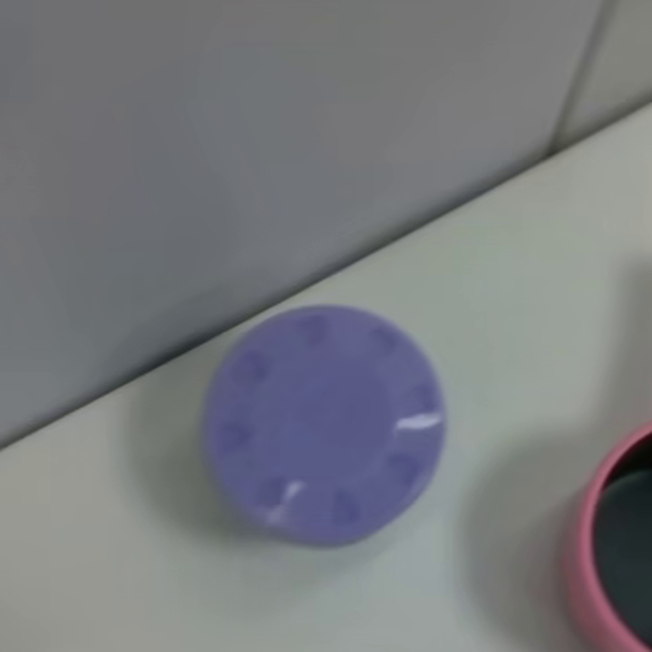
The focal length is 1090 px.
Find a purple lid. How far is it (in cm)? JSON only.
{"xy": [322, 428], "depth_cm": 33.3}
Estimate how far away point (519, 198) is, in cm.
42.5
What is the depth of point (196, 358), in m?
0.38
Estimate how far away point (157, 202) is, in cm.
29.9
